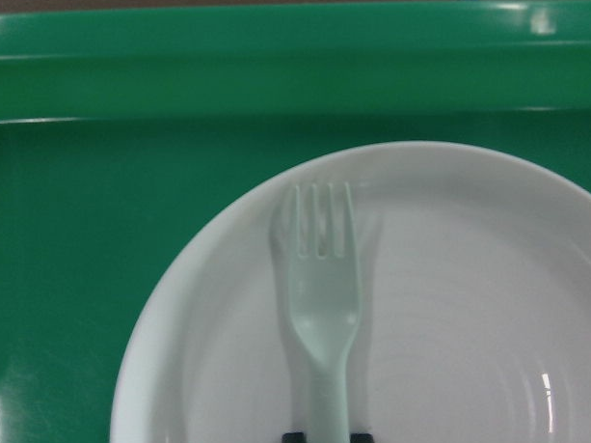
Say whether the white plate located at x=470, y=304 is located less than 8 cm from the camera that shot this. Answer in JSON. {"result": false}
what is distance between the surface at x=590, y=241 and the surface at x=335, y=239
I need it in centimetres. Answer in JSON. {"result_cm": 7.9}
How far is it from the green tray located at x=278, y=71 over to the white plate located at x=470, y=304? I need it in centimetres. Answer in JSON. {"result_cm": 9.7}
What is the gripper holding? Only dark tips show at the bottom edge, by the handle of a pale fork, and it isn't clear whether they are gripping it.
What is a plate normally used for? Serving and holding food.
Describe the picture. A pale, light-coloured fork lies over a round white plate on a green tray.
